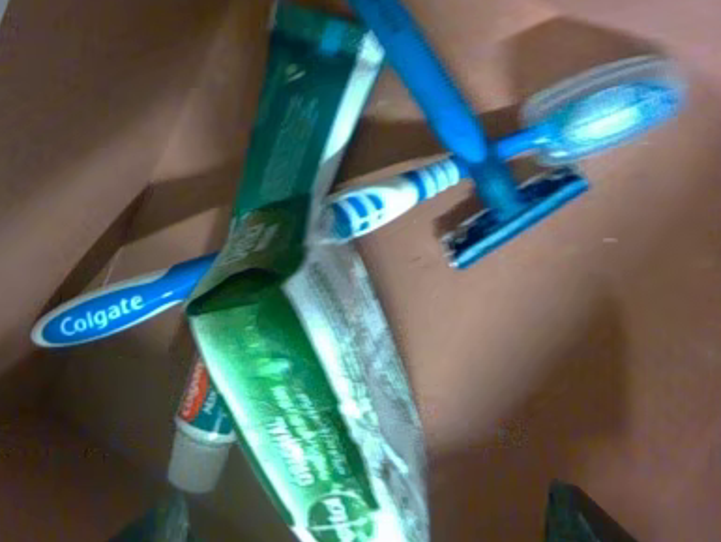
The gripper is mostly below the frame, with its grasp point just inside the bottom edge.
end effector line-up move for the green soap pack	left by 1 centimeter, then up by 2 centimeters
